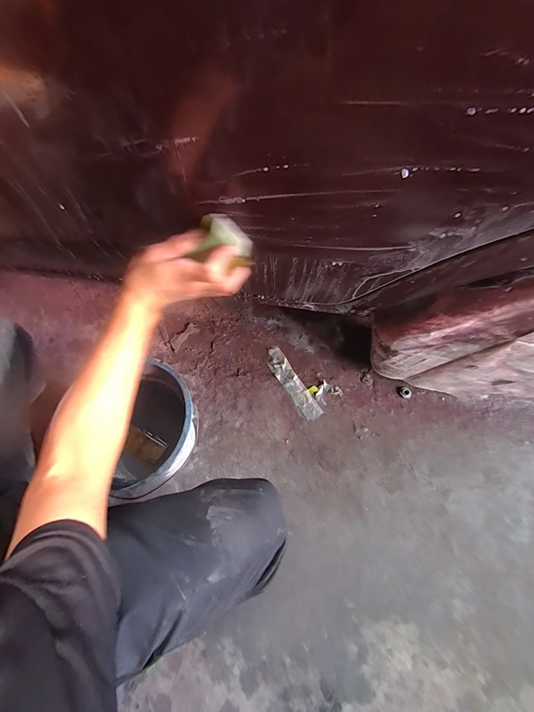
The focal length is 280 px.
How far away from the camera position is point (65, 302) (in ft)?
3.158

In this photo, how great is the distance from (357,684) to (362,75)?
92.3 centimetres

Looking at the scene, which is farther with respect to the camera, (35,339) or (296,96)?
(35,339)

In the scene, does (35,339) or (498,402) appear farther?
(35,339)

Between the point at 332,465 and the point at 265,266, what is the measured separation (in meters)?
0.555

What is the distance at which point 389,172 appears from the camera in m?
0.280

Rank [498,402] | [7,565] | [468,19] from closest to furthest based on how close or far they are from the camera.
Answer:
[468,19], [7,565], [498,402]

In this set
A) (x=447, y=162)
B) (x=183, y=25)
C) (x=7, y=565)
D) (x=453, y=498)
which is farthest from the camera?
(x=453, y=498)

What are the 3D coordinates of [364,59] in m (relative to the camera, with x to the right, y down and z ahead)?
(0.072, -0.217, 0.208)

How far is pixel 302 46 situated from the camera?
20.6 centimetres

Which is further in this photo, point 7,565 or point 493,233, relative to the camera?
point 493,233

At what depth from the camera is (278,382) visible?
2.817ft

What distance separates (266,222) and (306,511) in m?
0.652

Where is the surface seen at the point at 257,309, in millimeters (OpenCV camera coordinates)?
(-32, -155, 958)

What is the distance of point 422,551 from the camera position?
2.167ft

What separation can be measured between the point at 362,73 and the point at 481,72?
0.081 m

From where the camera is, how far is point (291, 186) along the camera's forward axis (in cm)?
31.3

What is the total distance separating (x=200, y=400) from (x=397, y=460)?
0.564 meters

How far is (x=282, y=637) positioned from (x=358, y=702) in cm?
17.0

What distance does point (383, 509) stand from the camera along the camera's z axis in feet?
2.311

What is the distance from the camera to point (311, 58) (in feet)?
0.694

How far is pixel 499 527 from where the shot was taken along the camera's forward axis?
0.693 m

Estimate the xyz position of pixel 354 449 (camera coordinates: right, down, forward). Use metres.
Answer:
(0.238, 0.253, 0.771)
